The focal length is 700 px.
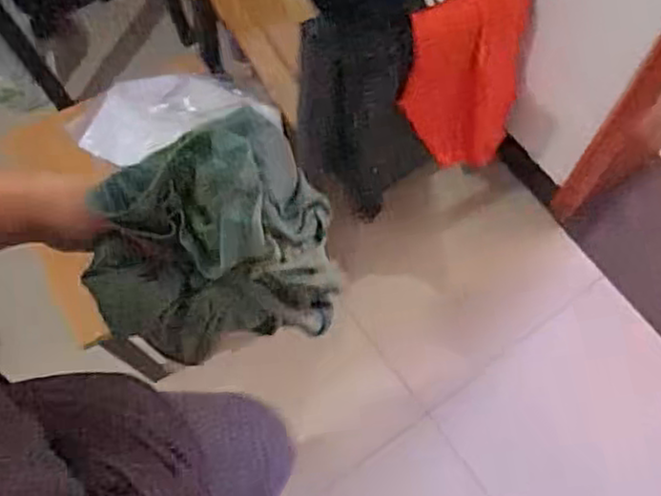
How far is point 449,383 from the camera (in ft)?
5.043

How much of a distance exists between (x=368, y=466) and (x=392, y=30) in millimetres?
879

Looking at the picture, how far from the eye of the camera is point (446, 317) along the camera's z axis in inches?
62.90

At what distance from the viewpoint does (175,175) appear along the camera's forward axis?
0.402m

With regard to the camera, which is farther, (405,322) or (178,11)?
(178,11)

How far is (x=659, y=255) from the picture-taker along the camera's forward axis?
171.9 cm

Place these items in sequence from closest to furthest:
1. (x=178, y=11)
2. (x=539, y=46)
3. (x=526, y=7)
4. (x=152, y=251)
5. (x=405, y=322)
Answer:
(x=152, y=251) < (x=526, y=7) < (x=539, y=46) < (x=405, y=322) < (x=178, y=11)

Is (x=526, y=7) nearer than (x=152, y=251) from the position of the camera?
No

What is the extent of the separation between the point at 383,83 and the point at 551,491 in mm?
877

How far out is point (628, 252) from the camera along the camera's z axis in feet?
5.769

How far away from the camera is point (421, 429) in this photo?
4.932ft

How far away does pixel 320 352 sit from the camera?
5.120ft

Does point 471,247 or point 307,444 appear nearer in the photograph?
point 307,444

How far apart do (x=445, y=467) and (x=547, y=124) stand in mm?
760

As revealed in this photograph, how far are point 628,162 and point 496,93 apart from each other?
363 millimetres

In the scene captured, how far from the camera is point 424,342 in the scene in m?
1.580

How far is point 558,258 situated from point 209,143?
132.1 cm

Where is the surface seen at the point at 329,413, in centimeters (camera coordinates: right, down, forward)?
(-0.2, 36.0, 151.9)

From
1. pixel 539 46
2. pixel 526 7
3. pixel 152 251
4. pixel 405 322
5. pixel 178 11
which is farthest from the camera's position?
pixel 178 11

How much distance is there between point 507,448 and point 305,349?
18.83 inches

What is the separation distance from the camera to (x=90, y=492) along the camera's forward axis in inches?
14.99

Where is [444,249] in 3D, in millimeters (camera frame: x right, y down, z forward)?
(265, 3, 1632)

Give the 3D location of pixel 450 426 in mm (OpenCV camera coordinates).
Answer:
(258, 384, 1498)
